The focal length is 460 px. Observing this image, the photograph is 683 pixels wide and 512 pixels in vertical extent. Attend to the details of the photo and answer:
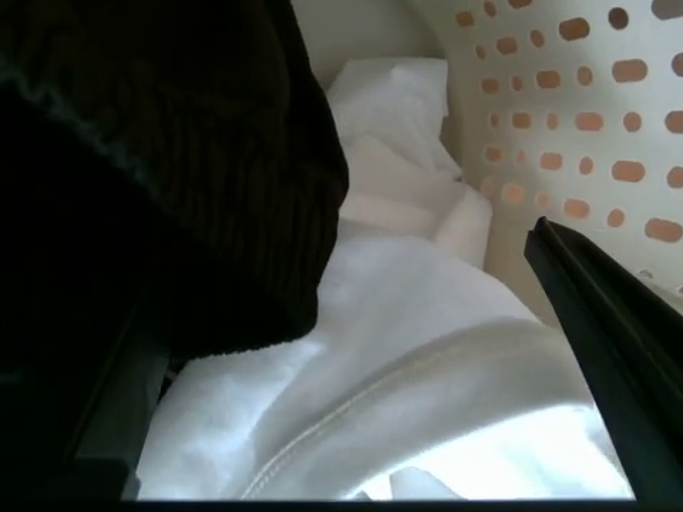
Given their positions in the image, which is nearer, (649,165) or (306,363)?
(306,363)

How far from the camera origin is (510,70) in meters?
0.386

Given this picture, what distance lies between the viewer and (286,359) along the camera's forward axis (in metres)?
0.152

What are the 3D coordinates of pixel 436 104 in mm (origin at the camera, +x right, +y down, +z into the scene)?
(92, -147, 453)

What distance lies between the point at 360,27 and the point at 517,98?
160 mm

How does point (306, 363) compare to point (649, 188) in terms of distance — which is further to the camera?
point (649, 188)

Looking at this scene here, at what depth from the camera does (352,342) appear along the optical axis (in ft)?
0.495

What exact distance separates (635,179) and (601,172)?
26 millimetres

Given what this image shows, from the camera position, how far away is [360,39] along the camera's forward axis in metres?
0.442

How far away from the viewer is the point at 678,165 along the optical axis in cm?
29.5

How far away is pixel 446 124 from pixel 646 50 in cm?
20.0

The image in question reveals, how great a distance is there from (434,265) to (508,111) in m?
0.294

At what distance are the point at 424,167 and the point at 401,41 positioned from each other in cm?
12.2

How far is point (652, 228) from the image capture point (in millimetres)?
312

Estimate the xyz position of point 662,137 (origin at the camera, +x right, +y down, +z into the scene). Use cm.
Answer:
(20.4, -7.6, 29.9)

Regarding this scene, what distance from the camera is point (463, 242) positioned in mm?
371

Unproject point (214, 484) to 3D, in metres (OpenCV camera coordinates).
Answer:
(-0.041, 0.074, 0.149)

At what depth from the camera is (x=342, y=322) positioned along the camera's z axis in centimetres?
15.5

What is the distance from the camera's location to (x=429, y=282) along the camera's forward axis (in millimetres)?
163

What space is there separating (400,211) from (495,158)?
12.1 cm

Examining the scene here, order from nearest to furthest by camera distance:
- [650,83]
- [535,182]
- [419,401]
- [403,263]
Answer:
[419,401] < [403,263] < [650,83] < [535,182]

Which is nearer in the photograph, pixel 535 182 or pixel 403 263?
pixel 403 263

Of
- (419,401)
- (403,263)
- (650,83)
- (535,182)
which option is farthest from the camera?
(535,182)
